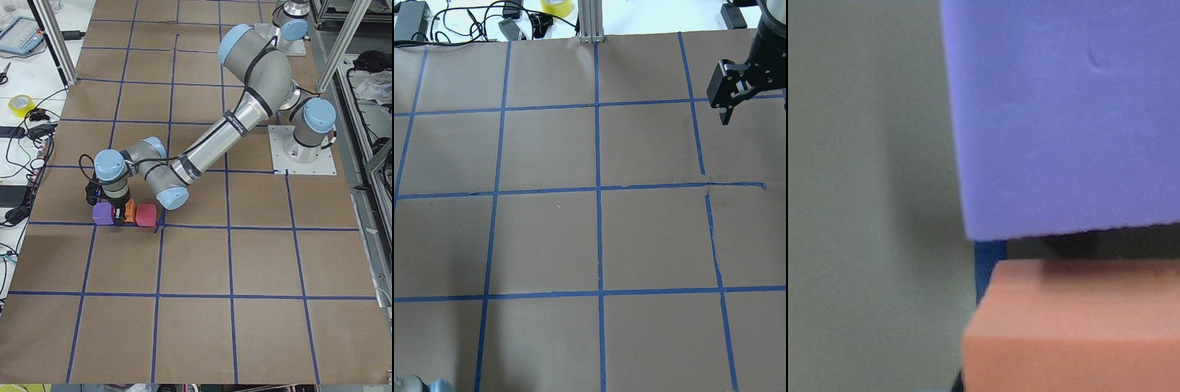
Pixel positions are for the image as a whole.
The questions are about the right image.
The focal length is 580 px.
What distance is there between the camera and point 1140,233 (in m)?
0.179

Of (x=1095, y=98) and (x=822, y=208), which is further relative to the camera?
(x=822, y=208)

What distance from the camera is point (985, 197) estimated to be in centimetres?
11.9

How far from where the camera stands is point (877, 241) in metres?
0.191

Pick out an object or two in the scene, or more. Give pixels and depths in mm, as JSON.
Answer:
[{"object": "purple block", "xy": [1093, 91], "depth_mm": 113}, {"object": "orange block", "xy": [1131, 390], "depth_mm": 110}]

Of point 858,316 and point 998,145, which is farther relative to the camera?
point 858,316

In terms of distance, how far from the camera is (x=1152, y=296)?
130 millimetres

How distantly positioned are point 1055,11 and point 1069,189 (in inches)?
1.36

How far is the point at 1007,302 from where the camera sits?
130 mm

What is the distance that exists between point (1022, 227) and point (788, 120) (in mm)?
101

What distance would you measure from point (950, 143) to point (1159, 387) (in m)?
0.101

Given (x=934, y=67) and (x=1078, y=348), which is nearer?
(x=1078, y=348)

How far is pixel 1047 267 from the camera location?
157 millimetres

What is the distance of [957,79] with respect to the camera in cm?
11.7

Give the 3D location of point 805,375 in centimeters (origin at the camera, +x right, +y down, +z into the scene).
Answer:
(-5.8, 5.9, 20.1)

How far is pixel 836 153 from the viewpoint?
0.188 m

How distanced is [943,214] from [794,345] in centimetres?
6.6

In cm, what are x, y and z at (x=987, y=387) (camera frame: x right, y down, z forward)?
(0.1, 3.7, 11.4)
